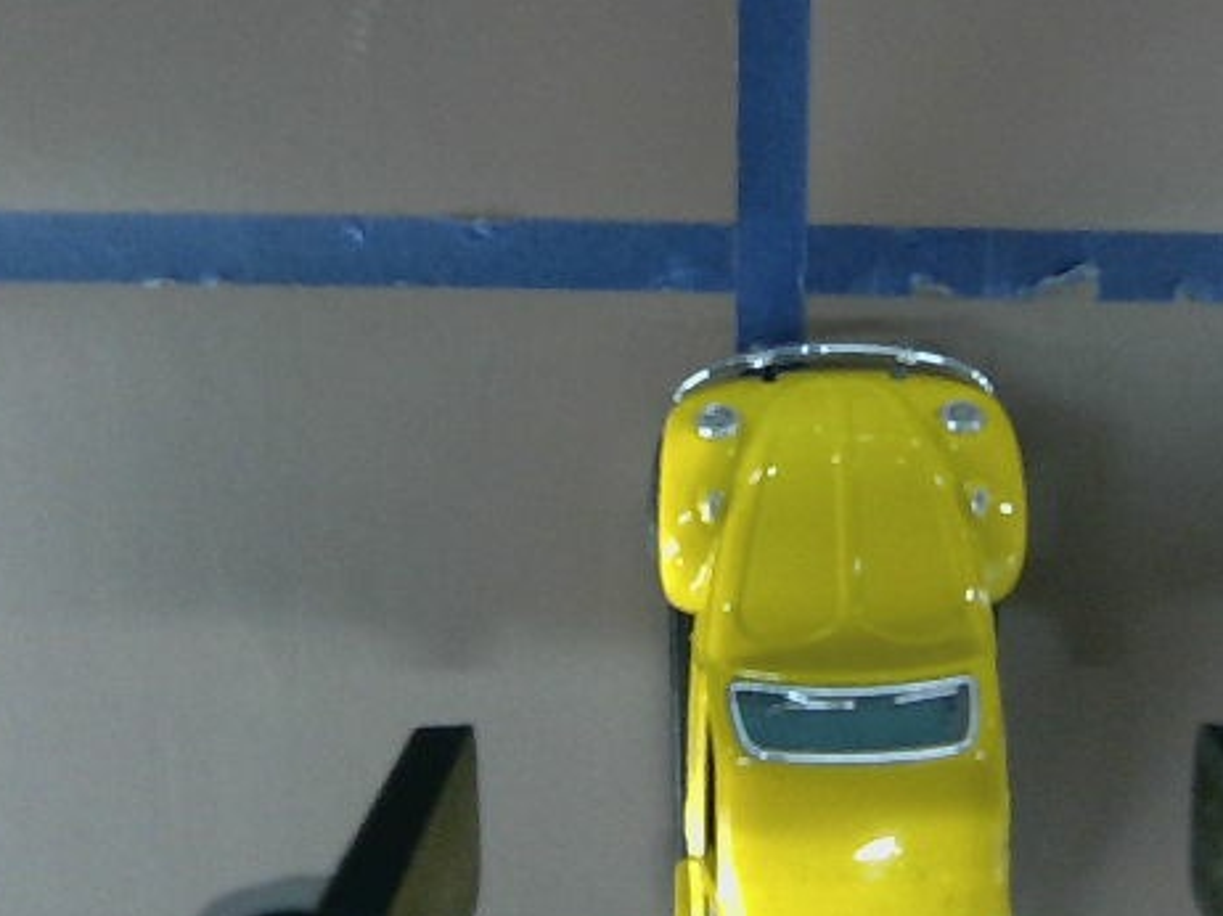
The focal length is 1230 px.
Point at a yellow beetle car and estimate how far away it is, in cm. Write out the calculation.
Location: (840, 485)
Edges: (689, 647), (994, 647)
Span in pixels = 994 − 689 = 305 px
Physical span ≈ 3.7 cm
Depth = focal length × physical span ÷ span in pixels = 1230 × 3.7 ÷ 305 = 14.9 cm
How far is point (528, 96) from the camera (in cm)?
17.0
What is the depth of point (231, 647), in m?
0.180
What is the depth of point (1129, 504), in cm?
17.8
